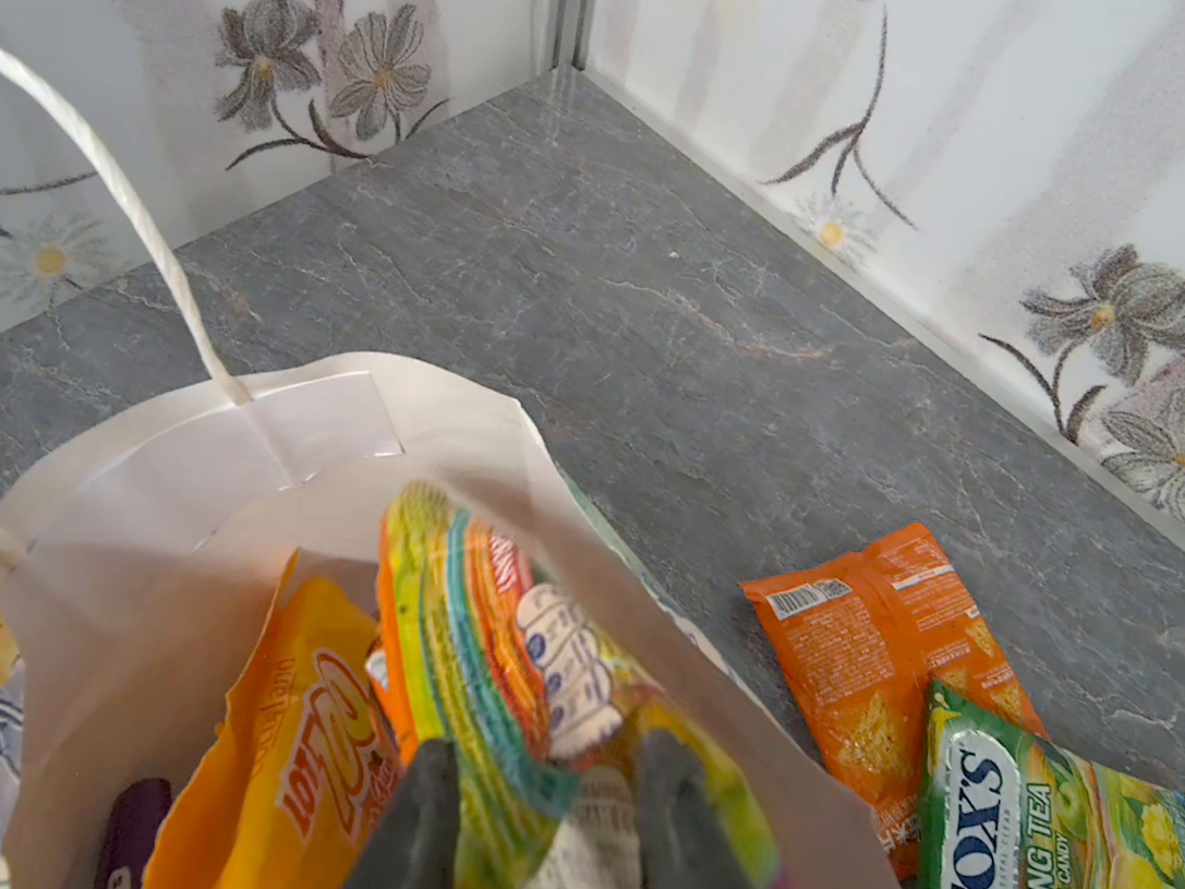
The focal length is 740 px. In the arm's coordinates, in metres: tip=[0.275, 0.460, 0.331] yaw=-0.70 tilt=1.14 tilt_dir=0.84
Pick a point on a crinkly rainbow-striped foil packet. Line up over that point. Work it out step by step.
Crinkly rainbow-striped foil packet: pixel (463, 637)
Going straight down, the gripper lands at: (528, 797)
Error right in the picture ≈ -0.009 m
Error up in the picture ≈ 0.022 m
Picture right, in the arm's axes = (cos(yaw), sin(yaw)) = (cos(-0.70), sin(-0.70)) = (0.765, -0.644)
Picture up, in the arm's axes = (-sin(yaw), cos(yaw)) = (0.644, 0.765)
Move = error right × picture right + error up × picture up = -0.009 × (0.765, -0.644) + 0.022 × (0.644, 0.765) = (0.007, 0.023) m
Target = tip + move = (0.275, 0.460) + (0.007, 0.023) = (0.282, 0.483) m
Distance to move = √(0.007² + 0.023²) = 0.024 m
Lined up to begin with (within 0.02 m)? 0.024 ≥ 0.02, so no
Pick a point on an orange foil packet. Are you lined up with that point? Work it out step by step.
Orange foil packet: pixel (873, 660)
Going straight down, the gripper lands at: (528, 797)
Error right in the picture ≈ 0.206 m
Error up in the picture ≈ 0.111 m
Picture right, in the arm's axes = (cos(yaw), sin(yaw)) = (cos(-0.70), sin(-0.70)) = (0.765, -0.644)
Picture up, in the arm's axes = (-sin(yaw), cos(yaw)) = (0.644, 0.765)
Move = error right × picture right + error up × picture up = 0.206 × (0.765, -0.644) + 0.111 × (0.644, 0.765) = (0.229, -0.048) m
Target = tip + move = (0.275, 0.460) + (0.229, -0.048) = (0.504, 0.412) m
Distance to move = √(0.229² + (-0.048)²) = 0.234 m
Lined up (within 0.02 m)? 0.234 ≥ 0.02, so no
